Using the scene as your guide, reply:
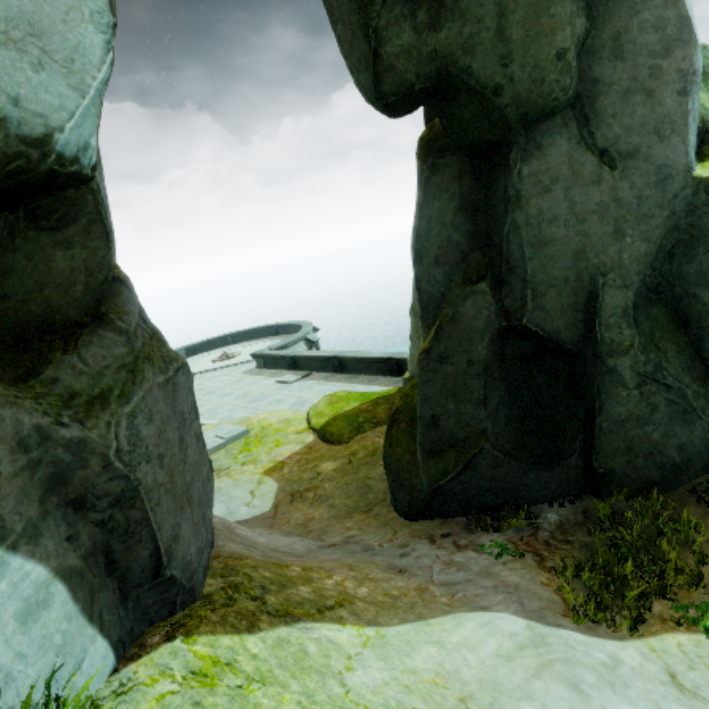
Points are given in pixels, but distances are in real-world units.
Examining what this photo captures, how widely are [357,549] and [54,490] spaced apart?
5.57 meters

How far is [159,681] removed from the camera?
3.68 metres

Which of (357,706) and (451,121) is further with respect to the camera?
(451,121)

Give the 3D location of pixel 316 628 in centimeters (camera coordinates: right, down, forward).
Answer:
(-34, 257, 491)

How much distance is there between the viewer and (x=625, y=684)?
503cm

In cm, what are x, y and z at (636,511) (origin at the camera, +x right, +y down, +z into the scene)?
(423, 233, 746)

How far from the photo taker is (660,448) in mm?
7786

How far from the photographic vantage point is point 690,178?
7.10 m

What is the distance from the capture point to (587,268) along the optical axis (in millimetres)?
7313

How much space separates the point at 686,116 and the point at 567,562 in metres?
6.61

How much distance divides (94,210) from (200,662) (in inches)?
138

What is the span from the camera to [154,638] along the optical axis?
4.20 m

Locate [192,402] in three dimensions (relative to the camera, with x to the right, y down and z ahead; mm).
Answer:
(-1642, 478, 5333)

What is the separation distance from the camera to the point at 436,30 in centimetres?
655

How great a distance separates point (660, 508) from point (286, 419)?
11.6 meters

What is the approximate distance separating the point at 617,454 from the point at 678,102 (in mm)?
5307

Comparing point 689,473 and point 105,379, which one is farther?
point 689,473

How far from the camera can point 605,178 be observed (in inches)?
278

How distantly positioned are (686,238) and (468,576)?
5845 mm

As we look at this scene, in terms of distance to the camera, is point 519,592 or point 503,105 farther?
point 503,105

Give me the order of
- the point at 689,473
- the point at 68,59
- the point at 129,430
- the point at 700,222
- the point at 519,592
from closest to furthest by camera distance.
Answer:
the point at 68,59 → the point at 129,430 → the point at 519,592 → the point at 700,222 → the point at 689,473

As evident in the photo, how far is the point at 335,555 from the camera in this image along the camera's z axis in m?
7.70

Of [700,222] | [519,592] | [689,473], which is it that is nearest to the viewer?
[519,592]
